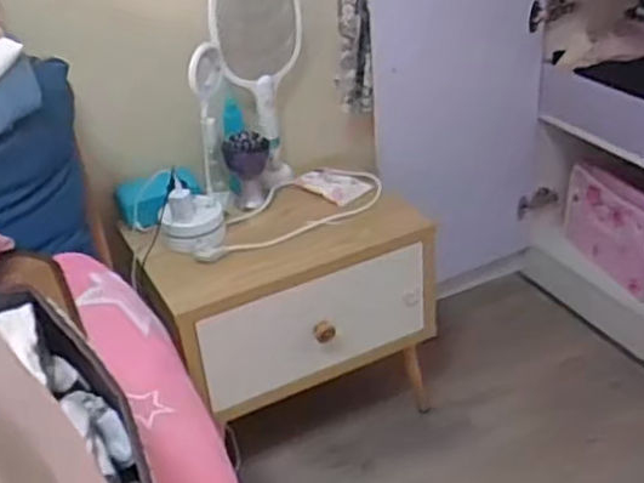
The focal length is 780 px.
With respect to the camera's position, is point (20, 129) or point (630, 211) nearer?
point (20, 129)

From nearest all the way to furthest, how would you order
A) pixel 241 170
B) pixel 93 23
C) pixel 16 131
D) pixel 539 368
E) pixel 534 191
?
pixel 16 131 < pixel 93 23 < pixel 241 170 < pixel 539 368 < pixel 534 191

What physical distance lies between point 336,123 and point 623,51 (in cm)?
62.3

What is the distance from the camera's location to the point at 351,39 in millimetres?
1421

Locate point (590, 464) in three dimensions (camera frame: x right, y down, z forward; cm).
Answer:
(46.0, 38.2, 134.1)

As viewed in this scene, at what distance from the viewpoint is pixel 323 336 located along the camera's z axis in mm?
1292

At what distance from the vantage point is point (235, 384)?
133.0 cm

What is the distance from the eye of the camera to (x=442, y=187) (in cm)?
170.8

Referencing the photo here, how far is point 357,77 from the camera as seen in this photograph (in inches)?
57.46

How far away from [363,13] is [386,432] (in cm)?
78.7

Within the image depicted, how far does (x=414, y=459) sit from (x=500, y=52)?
2.715 ft

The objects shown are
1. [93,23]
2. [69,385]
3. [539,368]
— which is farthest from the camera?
[539,368]

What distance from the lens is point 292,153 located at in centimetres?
150.2

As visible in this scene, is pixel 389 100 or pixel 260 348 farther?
pixel 389 100

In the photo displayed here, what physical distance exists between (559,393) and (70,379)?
1041 millimetres

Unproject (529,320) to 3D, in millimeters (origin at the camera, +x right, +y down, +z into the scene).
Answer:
(481, 184, 1810)

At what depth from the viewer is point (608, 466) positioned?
1350 mm

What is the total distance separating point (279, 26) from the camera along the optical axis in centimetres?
138.7

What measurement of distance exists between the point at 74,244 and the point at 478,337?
897 millimetres

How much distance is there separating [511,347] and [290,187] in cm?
59.4

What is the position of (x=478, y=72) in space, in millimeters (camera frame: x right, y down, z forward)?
(322, -348, 1608)

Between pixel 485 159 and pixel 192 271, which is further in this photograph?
pixel 485 159

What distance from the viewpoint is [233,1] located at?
1.34m
